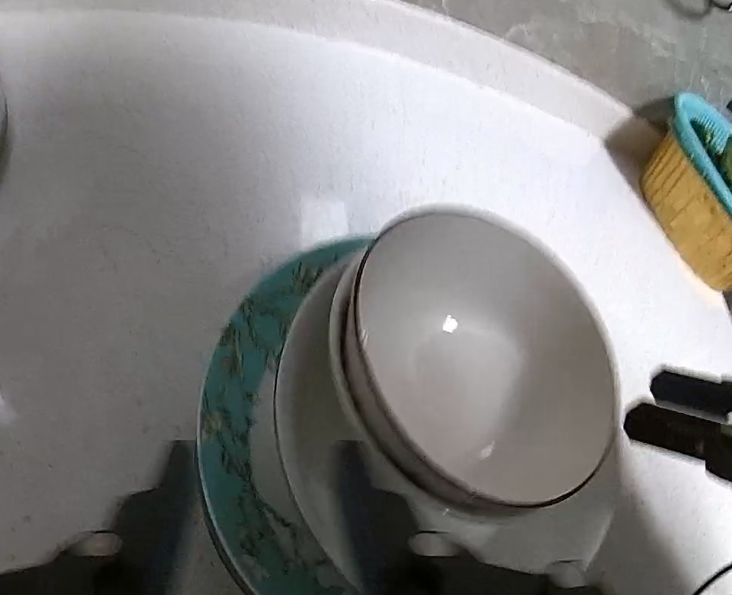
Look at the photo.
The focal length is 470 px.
Judging from the image, how far is point (313, 125) from point (157, 419) in centimetres?
Answer: 24.9
For point (125, 459) and point (631, 552), which is farther from the camera?
Answer: point (631, 552)
Tell me how far into the scene point (612, 281) sits, measured from the camera. Use centimetres.
Answer: 37.8
Which one is closer to the lens, point (313, 125) or point (100, 380), in this image?
Answer: point (100, 380)
Which sits in front relative to the camera, point (577, 214) or point (157, 419)?
Answer: point (157, 419)
